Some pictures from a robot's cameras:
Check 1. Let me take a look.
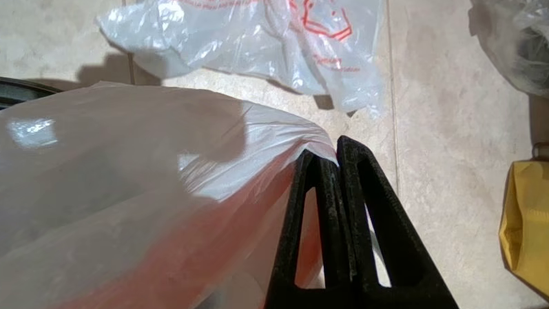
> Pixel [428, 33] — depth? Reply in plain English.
Its depth is about 55.7 cm.
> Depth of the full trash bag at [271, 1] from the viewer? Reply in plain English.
It's roughly 41.0 cm from the lens.
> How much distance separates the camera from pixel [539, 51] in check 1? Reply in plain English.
I'd estimate 52.0 cm.
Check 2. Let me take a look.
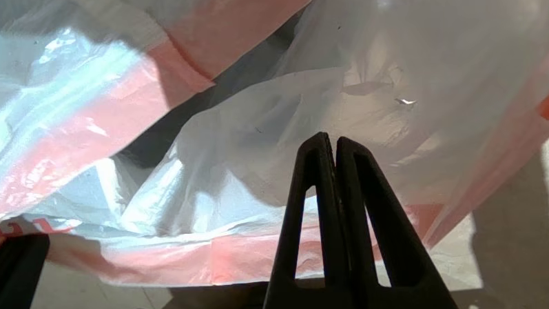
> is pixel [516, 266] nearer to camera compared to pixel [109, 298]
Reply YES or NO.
YES
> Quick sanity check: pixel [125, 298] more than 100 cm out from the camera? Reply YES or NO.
NO
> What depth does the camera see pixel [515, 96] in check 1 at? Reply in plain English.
It's 59.3 cm away.
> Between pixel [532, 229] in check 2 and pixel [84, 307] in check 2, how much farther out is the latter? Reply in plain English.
The gap is 16.1 cm.
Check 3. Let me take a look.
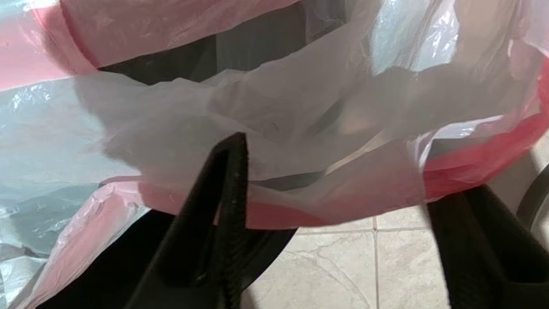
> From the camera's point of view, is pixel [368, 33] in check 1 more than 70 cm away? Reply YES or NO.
NO
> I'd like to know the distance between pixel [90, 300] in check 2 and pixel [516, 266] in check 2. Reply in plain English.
About 63.8 cm.
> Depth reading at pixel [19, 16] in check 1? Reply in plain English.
Around 44.9 cm.
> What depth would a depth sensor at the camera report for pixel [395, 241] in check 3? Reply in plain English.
Maybe 47.8 cm.
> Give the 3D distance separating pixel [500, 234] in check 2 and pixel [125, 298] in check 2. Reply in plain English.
Around 55.8 cm, point to point.
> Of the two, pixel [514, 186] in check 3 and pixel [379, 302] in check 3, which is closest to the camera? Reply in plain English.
Going with pixel [514, 186] in check 3.
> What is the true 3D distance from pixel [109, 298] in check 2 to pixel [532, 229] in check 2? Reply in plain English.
I get 62.4 cm.
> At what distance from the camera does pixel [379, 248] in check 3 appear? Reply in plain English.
It's roughly 48.5 cm from the lens.
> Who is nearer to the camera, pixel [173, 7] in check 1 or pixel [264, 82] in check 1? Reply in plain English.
Looks like pixel [173, 7] in check 1.
